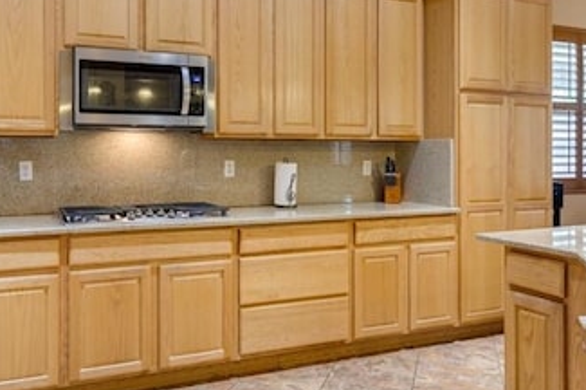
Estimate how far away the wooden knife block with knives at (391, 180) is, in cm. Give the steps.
Opposite edges: (391, 156), (392, 204)
Actual span ~ 34.9 cm
Span in the image = sqrt((392 - 391)**2 + (204 - 156)**2) = 48 px
Focal length ~ 540 px
Depth = focal length * actual span / span in the image = 540 * 34.9 / 48 = 392.6 cm
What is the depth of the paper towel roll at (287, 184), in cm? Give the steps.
Opposite edges: (286, 160), (284, 207)
Actual span ~ 31.4 cm
Span in the image = sqrt((286 - 284)**2 + (207 - 160)**2) = 47 px
Depth = focal length * actual span / span in the image = 540 * 31.4 / 47 = 360.8 cm
